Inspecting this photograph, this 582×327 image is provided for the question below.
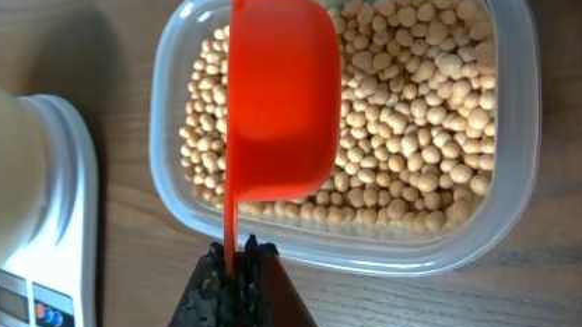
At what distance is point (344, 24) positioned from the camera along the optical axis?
0.194 m

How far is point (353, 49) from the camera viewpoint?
194mm

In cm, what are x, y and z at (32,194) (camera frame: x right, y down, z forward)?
(-18.7, 2.4, 30.8)

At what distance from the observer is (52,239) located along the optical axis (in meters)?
0.338

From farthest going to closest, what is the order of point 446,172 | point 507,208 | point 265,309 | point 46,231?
point 46,231
point 446,172
point 507,208
point 265,309

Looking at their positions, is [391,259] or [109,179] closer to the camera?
[391,259]

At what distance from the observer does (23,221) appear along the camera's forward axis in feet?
1.011

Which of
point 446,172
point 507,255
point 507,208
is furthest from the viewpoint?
point 507,255

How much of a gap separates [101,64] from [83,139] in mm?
66

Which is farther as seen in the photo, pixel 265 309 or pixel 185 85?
pixel 185 85

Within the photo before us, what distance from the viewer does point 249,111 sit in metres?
0.103

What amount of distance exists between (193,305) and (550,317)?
178mm

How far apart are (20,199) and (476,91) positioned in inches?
11.39

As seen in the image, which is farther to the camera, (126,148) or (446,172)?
(126,148)

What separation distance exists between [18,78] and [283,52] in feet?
1.424

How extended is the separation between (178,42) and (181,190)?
0.074m

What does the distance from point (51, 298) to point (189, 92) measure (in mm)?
243

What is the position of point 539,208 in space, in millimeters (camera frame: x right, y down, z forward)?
(101, 18, 205)

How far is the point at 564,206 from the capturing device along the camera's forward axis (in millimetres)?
200

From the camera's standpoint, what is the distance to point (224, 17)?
214 millimetres

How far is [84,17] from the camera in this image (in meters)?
0.373

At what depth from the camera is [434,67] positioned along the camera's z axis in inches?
7.05

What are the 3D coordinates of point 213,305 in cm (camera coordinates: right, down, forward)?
(-1.3, 2.4, 7.7)
